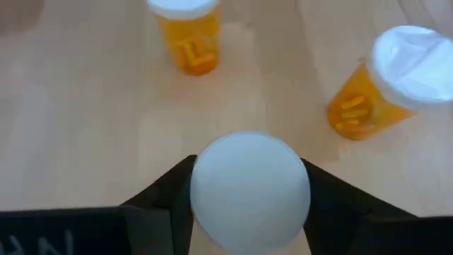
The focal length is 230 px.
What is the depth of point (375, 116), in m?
0.13
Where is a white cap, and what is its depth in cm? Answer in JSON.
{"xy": [409, 64], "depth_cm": 11.1}
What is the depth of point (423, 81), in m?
0.11
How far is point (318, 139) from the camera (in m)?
0.17
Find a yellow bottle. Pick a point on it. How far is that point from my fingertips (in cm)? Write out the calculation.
Where the fingertips would meet: pixel (249, 170), depth ≈ 11.0 cm
Yellow bottle: pixel (400, 82), depth ≈ 10.8 cm
Forward = object depth - fingertip depth = 10.8 - 11.0 = -0.2 cm
Right of the fingertips ≈ 7.2 cm
Down from the fingertips ≈ -4.2 cm
Straight-line distance = √(forward² + right² + down²) = √((-0.2)² + 7.2² + (-4.2)²) = 8.3 cm
